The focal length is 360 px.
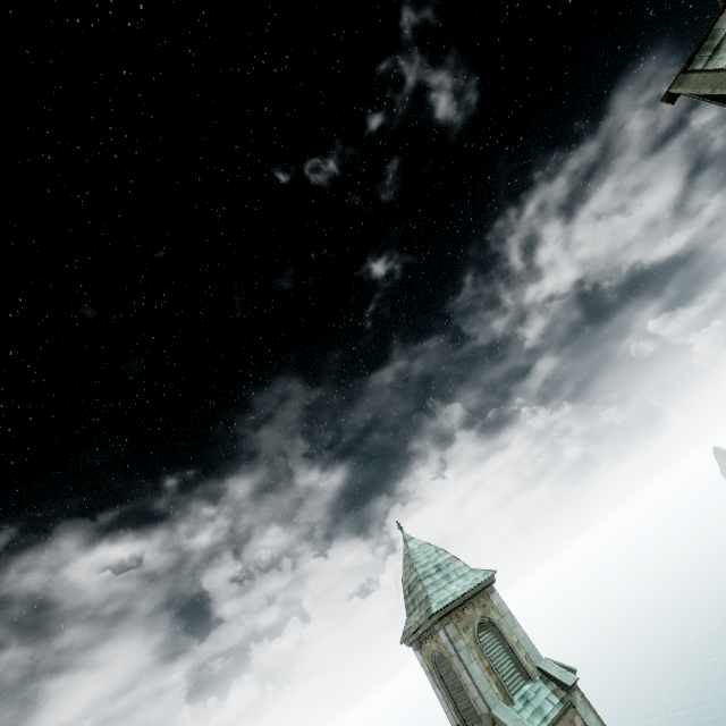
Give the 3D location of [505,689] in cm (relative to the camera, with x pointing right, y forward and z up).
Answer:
(778, 1983, -1781)

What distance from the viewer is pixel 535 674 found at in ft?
68.4

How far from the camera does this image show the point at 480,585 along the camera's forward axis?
77.7 ft

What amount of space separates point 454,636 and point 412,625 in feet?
12.0

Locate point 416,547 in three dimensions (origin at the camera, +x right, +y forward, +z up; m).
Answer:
(3.93, 26.47, -13.44)

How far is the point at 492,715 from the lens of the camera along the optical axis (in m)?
18.8

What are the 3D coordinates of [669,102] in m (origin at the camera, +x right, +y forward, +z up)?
(10.65, 12.60, 9.04)

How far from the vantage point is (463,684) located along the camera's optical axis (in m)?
20.6

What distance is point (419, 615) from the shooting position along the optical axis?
23375 mm

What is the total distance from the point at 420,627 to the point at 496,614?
15.9 feet

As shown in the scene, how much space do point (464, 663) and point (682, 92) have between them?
27571 millimetres

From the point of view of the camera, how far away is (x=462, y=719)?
21.0 metres

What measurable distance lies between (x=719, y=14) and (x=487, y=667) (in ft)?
97.9

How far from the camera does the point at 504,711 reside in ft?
61.7

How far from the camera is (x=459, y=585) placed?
2350 cm

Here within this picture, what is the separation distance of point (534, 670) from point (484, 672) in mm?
3242

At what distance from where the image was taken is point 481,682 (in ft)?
65.2
